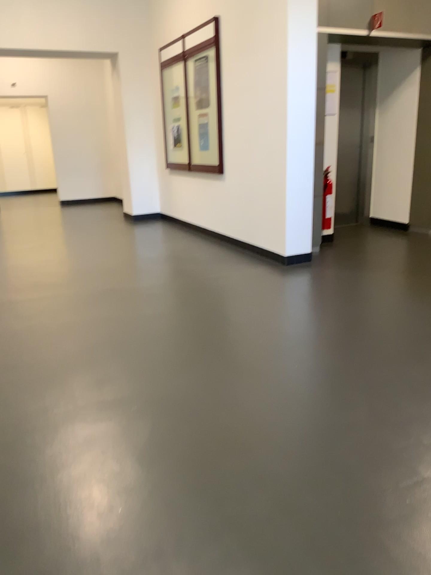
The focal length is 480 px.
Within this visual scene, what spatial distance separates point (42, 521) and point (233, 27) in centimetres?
459

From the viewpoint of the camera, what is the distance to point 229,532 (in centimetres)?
148

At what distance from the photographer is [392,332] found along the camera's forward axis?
9.71 ft

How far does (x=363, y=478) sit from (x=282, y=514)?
1.13ft

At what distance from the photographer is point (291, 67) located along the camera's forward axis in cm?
411

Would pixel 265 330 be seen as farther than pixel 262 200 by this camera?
No

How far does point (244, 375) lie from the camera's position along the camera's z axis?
2.50m

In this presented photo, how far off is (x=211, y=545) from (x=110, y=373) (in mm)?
1299

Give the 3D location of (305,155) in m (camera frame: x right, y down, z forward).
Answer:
(0.84, -1.17, 4.43)

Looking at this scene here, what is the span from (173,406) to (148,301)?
157 cm

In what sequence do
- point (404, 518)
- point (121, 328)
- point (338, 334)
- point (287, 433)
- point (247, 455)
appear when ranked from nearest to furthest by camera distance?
point (404, 518)
point (247, 455)
point (287, 433)
point (338, 334)
point (121, 328)

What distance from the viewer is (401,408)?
6.95 feet

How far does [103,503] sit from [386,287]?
2.89m

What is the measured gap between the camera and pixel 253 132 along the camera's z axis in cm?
468

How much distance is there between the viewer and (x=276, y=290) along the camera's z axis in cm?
387

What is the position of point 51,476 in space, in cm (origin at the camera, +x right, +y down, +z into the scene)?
(-60, 72, 177)

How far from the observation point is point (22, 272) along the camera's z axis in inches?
184

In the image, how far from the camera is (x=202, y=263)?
15.6 ft

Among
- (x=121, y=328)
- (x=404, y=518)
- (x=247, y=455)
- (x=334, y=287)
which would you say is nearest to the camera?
(x=404, y=518)

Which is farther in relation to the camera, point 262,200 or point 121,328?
point 262,200

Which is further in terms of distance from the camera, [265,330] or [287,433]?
[265,330]

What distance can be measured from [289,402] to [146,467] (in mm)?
747

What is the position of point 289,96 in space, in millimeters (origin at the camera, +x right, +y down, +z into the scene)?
(652, -1602, 4160)
